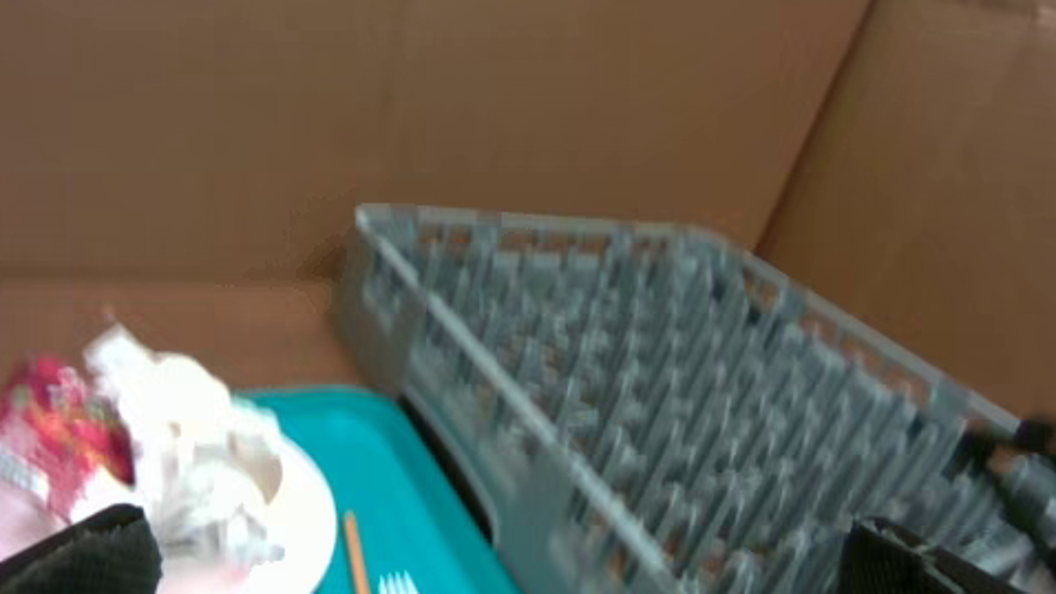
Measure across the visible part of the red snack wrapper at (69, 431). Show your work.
Actual size ≈ 5.1 cm
Endpoints: (35, 494), (90, 395)
Size in the image = √((90 - 35)² + (494 - 395)²) = 113 px
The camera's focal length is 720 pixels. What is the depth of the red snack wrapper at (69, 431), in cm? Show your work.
Distance = focal length · actual size / size in the image = 720 · 5.1 / 113 = 32.5 cm
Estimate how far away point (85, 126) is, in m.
0.550
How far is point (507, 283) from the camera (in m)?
0.733
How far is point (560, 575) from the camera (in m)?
0.398
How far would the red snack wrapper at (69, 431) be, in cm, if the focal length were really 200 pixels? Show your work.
Distance = focal length · actual size / size in the image = 200 · 5.1 / 113 = 9.0 cm
